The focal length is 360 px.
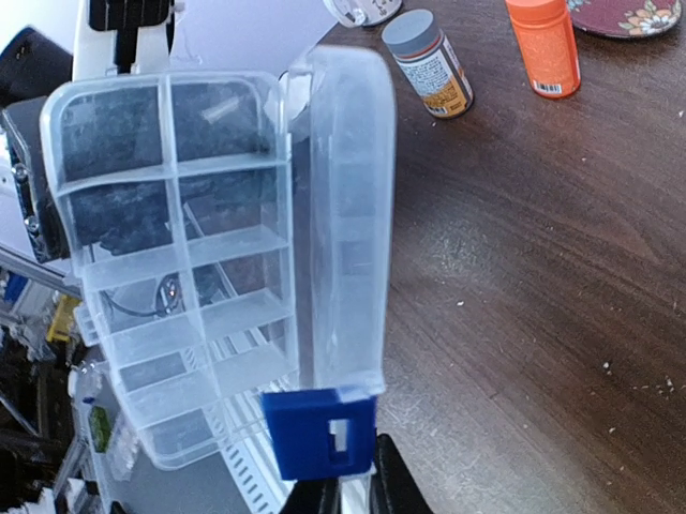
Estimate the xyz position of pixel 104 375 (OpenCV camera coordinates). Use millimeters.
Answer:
(-469, 232, 564)

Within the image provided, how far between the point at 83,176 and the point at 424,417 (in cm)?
26.0

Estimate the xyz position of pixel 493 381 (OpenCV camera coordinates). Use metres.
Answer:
(0.103, 0.091, 0.234)

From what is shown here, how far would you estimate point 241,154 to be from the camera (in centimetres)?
9.1

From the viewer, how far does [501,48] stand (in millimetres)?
349

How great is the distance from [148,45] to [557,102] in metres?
0.333

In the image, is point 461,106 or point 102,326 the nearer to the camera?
point 102,326

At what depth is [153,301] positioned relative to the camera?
88 millimetres

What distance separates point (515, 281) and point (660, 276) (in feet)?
0.374

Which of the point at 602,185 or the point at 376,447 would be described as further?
the point at 602,185

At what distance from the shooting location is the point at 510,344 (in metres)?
0.238

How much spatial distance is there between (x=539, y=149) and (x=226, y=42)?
0.554 metres

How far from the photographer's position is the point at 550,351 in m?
0.220

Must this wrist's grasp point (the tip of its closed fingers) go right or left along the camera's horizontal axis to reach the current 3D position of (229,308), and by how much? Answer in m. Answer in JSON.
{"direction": "left", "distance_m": 0.037}

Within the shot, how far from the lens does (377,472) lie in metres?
0.072

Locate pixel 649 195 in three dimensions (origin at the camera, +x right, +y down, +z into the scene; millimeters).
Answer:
(232, -46, 211)

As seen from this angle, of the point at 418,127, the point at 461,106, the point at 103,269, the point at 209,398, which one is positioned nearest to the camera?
the point at 103,269

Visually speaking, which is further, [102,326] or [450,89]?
[450,89]

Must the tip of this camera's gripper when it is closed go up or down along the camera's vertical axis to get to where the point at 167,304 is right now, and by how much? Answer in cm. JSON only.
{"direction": "up", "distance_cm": 4.1}

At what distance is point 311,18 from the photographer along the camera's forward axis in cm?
61.5

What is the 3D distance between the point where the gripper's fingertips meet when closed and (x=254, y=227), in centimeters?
6.8

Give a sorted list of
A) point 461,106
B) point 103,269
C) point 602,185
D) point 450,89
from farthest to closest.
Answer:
1. point 461,106
2. point 450,89
3. point 602,185
4. point 103,269

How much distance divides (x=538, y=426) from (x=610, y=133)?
0.245 metres

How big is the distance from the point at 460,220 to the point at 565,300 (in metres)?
0.114

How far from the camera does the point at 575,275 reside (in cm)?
22.9

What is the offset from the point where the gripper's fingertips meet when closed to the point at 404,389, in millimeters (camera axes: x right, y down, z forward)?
(42, 51, 177)

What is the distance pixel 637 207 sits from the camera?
21.5cm
